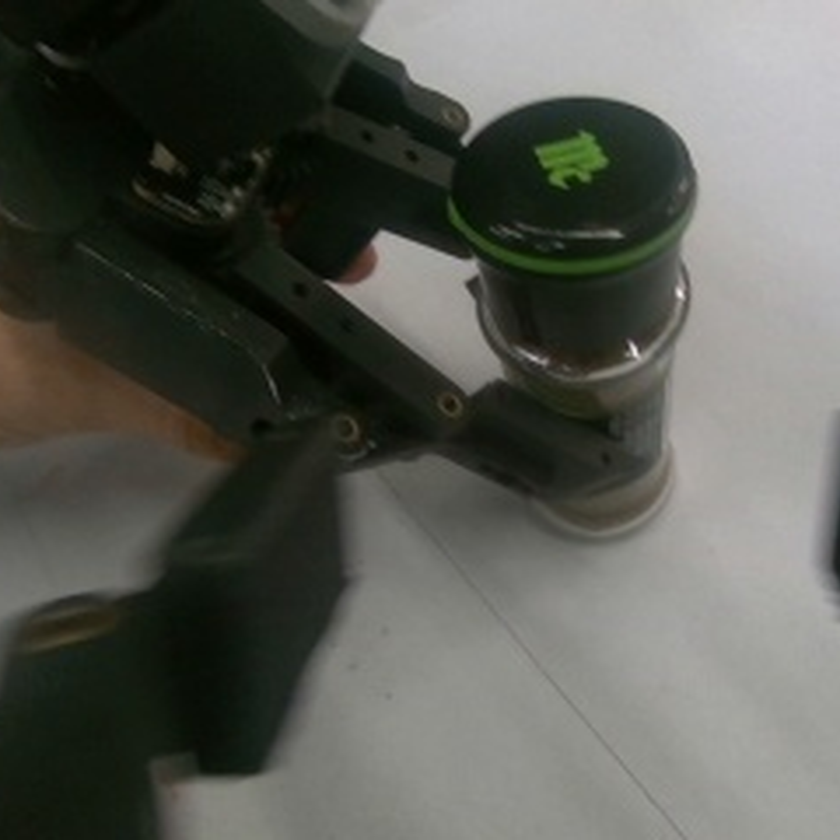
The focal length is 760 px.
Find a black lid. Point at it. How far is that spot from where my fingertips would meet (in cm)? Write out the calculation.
Where the fingertips would meet: at (580, 463), depth ≈ 11.2 cm
Black lid: at (575, 180), depth ≈ 12.1 cm
Forward = object depth − fingertip depth = 12.1 − 11.2 = 0.9 cm
Right of the fingertips ≈ 0.0 cm
Down from the fingertips ≈ -4.5 cm
Distance = √(forward² + right² + down²) = √(0.9² + 0.0² + (-4.5)²) = 4.6 cm
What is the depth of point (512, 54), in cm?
32.9
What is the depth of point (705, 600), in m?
0.192
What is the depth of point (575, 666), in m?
0.187
